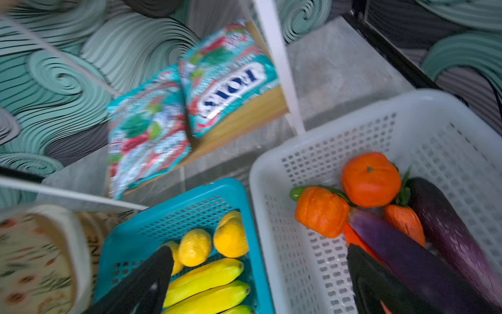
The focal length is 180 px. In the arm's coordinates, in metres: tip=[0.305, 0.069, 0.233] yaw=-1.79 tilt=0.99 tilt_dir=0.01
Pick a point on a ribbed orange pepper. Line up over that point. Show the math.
Ribbed orange pepper: at (323, 208)
Going straight down, the gripper lands at: (297, 254)
Error right in the picture ≈ 0.042 m
Error up in the picture ≈ 0.048 m
Picture right, in the arm's axes = (cos(yaw), sin(yaw)) = (cos(-1.79), sin(-1.79)) = (-0.217, -0.976)
Picture up, in the arm's axes = (-sin(yaw), cos(yaw)) = (0.976, -0.217)
Move = error right * picture right + error up * picture up = 0.042 * (-0.217, -0.976) + 0.048 * (0.976, -0.217) = (0.038, -0.051) m
New position = tip + move = (0.305, 0.069) + (0.038, -0.051) = (0.343, 0.018) m
Length of the move = sqrt(0.038^2 + (-0.051)^2) = 0.064 m
Lined up to begin with (within 0.02 m)? 0.064 >= 0.02, so no
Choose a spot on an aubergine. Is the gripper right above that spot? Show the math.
Aubergine: at (447, 232)
Going straight down, the gripper lands at: (297, 254)
Error right in the picture ≈ 0.176 m
Error up in the picture ≈ 0.019 m
Picture right, in the arm's axes = (cos(yaw), sin(yaw)) = (cos(-1.79), sin(-1.79)) = (-0.217, -0.976)
Picture up, in the arm's axes = (-sin(yaw), cos(yaw)) = (0.976, -0.217)
Move = error right * picture right + error up * picture up = 0.176 * (-0.217, -0.976) + 0.019 * (0.976, -0.217) = (-0.020, -0.176) m
New position = tip + move = (0.305, 0.069) + (-0.020, -0.176) = (0.285, -0.107) m
Length of the move = sqrt((-0.020)^2 + (-0.176)^2) = 0.177 m
Lined up (within 0.02 m)? 0.177 >= 0.02, so no
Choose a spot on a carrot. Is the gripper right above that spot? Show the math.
Carrot: at (400, 216)
Going straight down, the gripper lands at: (297, 254)
Error right in the picture ≈ 0.136 m
Error up in the picture ≈ 0.039 m
Picture right, in the arm's axes = (cos(yaw), sin(yaw)) = (cos(-1.79), sin(-1.79)) = (-0.217, -0.976)
Picture up, in the arm's axes = (-sin(yaw), cos(yaw)) = (0.976, -0.217)
Move = error right * picture right + error up * picture up = 0.136 * (-0.217, -0.976) + 0.039 * (0.976, -0.217) = (0.009, -0.141) m
New position = tip + move = (0.305, 0.069) + (0.009, -0.141) = (0.314, -0.072) m
Length of the move = sqrt(0.009^2 + (-0.141)^2) = 0.141 m
Lined up (within 0.02 m)? 0.141 >= 0.02, so no
